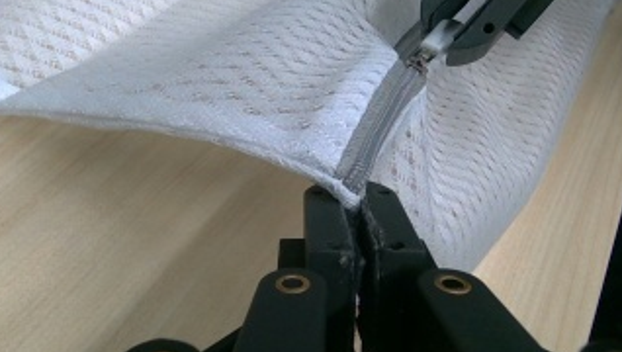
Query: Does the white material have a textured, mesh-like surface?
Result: Yes, the white material has a textured, mesh-like surface.
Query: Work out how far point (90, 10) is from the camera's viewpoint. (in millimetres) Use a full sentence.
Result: The range from the camera to point (90, 10) is 172 millimeters.
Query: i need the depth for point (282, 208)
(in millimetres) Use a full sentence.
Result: In this image, the depth of point (282, 208) is roughly 159 millimeters.
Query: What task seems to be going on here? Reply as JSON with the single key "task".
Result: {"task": "opening or closing a zipper on white mesh fabric"}
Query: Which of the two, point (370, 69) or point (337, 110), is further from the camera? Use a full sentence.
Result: Between point (370, 69) and point (337, 110), the object deeper in the scene is point (370, 69).
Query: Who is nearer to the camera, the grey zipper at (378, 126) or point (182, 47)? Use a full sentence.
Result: Of the grey zipper at (378, 126) and point (182, 47), the lower depth value goes to the grey zipper at (378, 126).
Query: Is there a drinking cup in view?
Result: No, there isn't one.
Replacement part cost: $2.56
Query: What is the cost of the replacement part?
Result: The replacement part costs $2.56.
